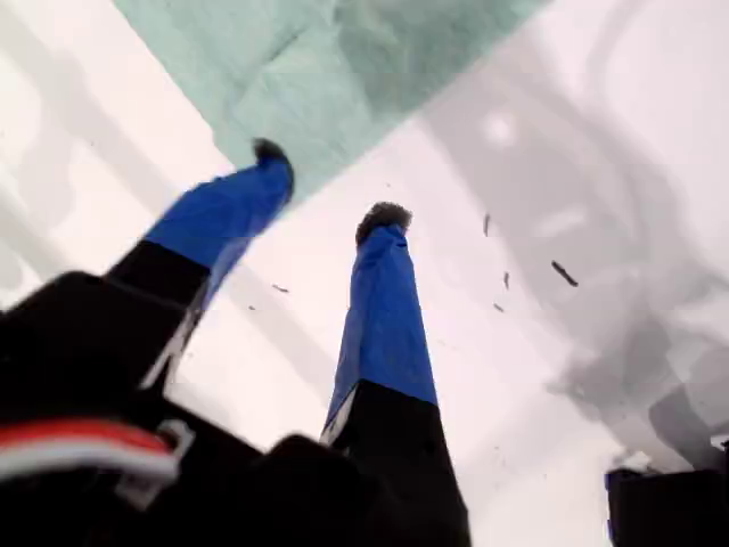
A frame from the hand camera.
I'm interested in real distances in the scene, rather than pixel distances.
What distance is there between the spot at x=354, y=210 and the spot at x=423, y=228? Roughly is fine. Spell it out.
Four centimetres.
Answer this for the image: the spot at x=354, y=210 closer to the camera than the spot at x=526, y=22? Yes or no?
No.
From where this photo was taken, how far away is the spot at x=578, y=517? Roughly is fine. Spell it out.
Thirty-four centimetres.
